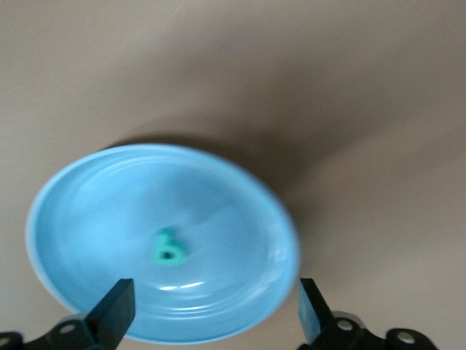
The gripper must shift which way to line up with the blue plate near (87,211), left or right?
left
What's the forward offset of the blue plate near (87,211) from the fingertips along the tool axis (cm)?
4.8cm
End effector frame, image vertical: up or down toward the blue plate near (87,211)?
up
